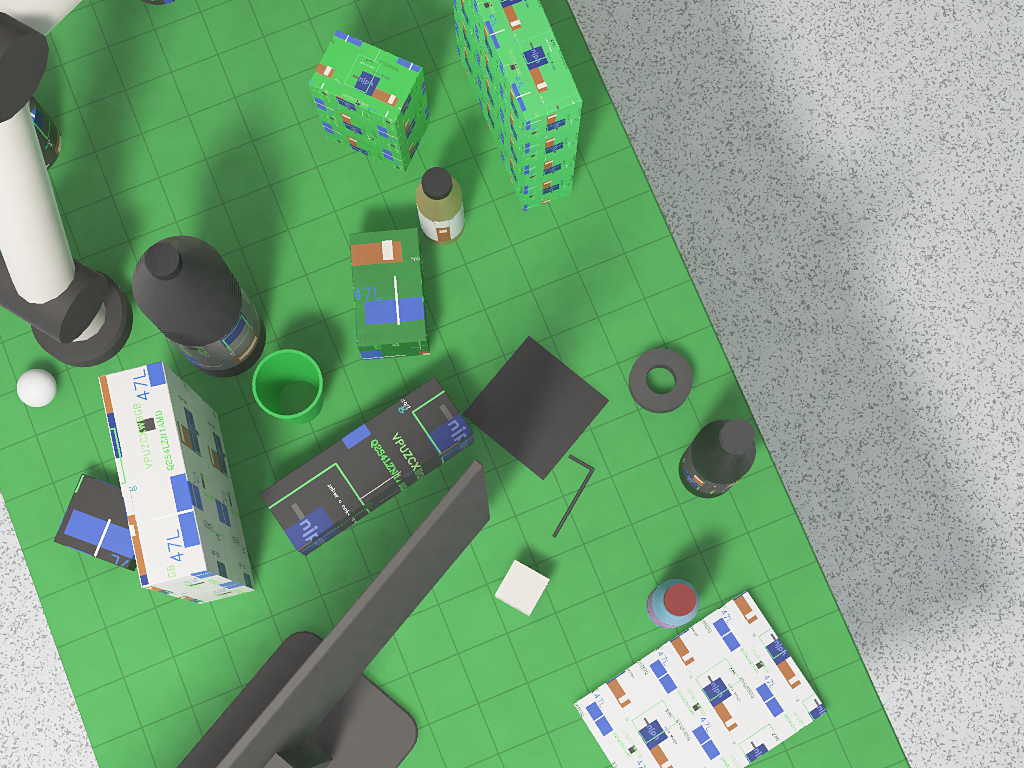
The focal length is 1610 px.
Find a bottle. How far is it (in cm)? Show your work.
Pixel: (672, 604)
Edge pixels: (662, 583), (682, 624)
Apparent size = sqrt((682 - 662)**2 + (624 - 583)**2) = 46 px
Physical size ~ 4.4 cm
Depth = focal length * physical size / apparent size = 1610 * 4.4 / 46 = 154.0 cm
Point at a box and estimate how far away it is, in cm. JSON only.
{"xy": [175, 486], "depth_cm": 139.8}
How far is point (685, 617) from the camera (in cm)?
154.3
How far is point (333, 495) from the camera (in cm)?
159.5
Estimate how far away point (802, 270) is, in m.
2.399
